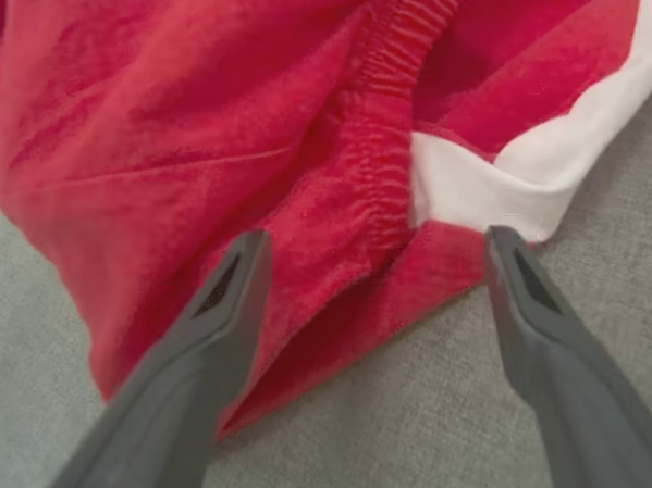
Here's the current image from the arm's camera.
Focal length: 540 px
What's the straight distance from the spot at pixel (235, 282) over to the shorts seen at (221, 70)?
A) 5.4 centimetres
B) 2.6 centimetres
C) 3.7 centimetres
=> A)
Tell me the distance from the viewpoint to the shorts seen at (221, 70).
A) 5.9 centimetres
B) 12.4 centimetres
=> B)
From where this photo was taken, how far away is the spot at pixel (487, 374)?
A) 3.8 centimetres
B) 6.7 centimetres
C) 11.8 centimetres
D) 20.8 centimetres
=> C)
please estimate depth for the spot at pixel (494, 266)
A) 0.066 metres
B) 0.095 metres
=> B)
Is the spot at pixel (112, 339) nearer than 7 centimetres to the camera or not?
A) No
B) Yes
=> A)
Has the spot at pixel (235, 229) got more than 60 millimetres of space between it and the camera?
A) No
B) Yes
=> B)
